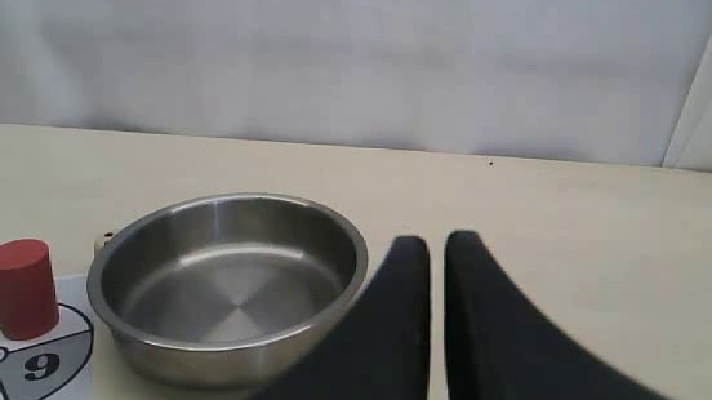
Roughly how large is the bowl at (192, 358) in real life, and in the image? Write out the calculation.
Physical size ≈ 16.7 cm
Opposite edges: (93, 308), (366, 272)
Size in the image = sqrt((366 - 93)^2 + (308 - 272)^2) = 275 px
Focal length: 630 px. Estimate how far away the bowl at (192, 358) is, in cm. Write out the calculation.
Depth = focal length * physical size / size in the image = 630 * 16.7 / 275 = 38.3 cm
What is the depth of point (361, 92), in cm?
68.7
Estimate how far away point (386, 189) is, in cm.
63.8
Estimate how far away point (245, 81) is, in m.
0.680
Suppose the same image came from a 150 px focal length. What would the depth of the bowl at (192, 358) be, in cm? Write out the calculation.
Depth = focal length * physical size / size in the image = 150 * 16.7 / 275 = 9.1 cm
